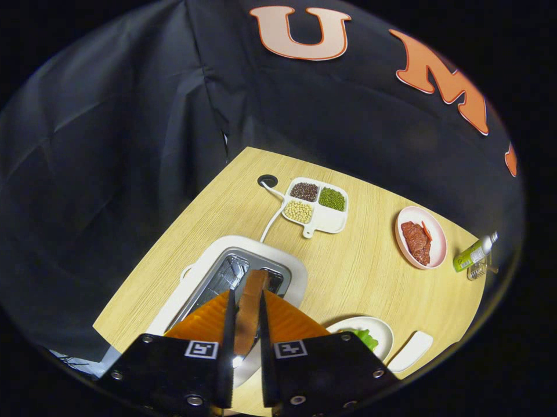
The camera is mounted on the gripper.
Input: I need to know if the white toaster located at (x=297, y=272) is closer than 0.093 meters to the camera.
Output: No
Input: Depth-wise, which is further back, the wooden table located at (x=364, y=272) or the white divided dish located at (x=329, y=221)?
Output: The white divided dish
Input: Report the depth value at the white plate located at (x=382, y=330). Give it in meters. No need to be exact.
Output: Roughly 0.25 meters
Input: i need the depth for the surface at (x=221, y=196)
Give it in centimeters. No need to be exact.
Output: Roughly 48 centimeters
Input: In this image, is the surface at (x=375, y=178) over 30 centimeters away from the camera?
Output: Yes
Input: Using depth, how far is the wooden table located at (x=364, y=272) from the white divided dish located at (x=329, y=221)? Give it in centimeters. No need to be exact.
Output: Roughly 15 centimeters
